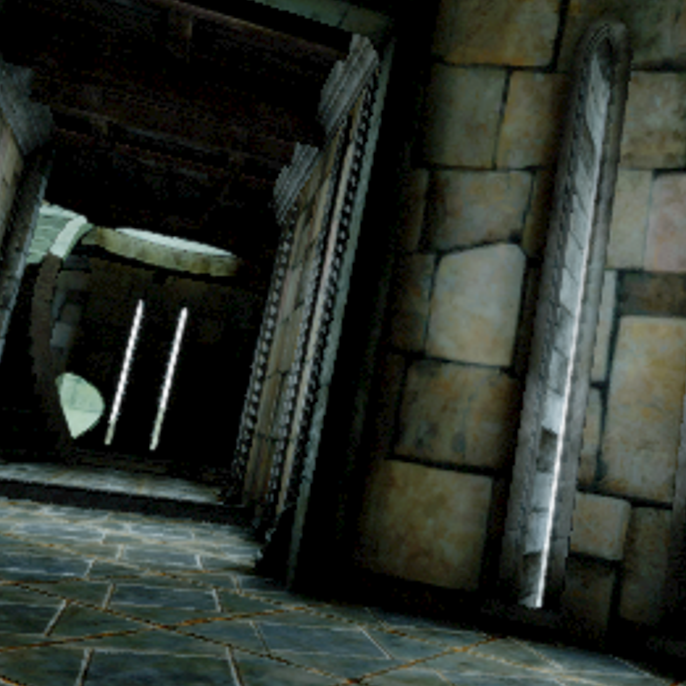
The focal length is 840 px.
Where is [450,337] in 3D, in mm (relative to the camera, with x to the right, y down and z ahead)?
(677, -43, 4967)

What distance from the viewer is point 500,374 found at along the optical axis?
15.8 ft

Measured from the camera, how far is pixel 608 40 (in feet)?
16.2

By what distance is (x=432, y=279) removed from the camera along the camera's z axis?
5.06m

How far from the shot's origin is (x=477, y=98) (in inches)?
204

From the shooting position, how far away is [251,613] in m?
4.28

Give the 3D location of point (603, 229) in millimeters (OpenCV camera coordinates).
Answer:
(1534, -665, 4671)

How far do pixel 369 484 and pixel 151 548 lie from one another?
1857mm

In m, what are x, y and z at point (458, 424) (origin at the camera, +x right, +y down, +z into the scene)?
(0.71, 0.46, 4.87)

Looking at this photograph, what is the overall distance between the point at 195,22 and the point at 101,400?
528 inches

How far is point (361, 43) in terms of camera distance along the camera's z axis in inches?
270

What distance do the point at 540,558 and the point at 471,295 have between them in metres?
1.64

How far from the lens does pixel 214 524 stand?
26.5ft

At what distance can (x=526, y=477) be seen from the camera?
15.2 ft

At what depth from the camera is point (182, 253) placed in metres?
18.0
